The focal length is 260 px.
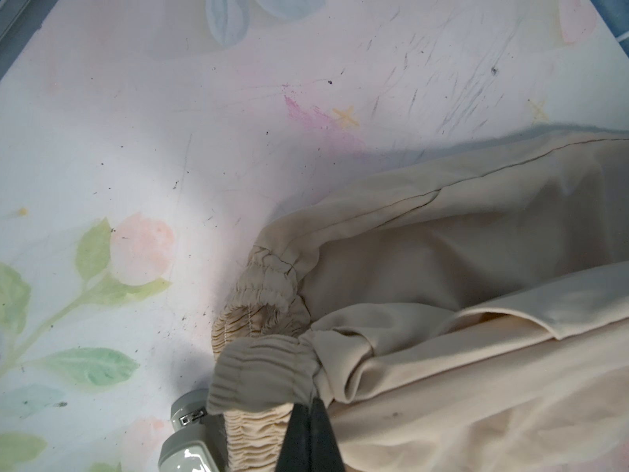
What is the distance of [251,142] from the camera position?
0.653ft

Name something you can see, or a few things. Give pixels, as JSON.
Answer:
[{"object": "small clear bottle", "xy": [184, 445]}]

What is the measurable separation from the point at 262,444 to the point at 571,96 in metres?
0.395

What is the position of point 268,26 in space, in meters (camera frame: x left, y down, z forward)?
(0.034, -0.142, 0.202)

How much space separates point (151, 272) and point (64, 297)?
0.054 metres

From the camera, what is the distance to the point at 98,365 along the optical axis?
17.1cm

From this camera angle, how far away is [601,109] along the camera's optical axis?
297 millimetres

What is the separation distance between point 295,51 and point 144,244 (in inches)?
6.74

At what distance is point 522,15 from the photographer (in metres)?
0.265

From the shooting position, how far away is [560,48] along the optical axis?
0.278 metres

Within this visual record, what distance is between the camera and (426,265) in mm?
223

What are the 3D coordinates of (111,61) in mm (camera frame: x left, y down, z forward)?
(132, -105, 176)

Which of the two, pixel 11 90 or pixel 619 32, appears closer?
pixel 11 90

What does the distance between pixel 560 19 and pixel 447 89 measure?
0.146 m

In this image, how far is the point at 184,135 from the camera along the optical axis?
0.613 feet

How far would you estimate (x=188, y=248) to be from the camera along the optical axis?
18.7cm

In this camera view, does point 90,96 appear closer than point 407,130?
Yes

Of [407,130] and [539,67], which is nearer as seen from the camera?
[407,130]
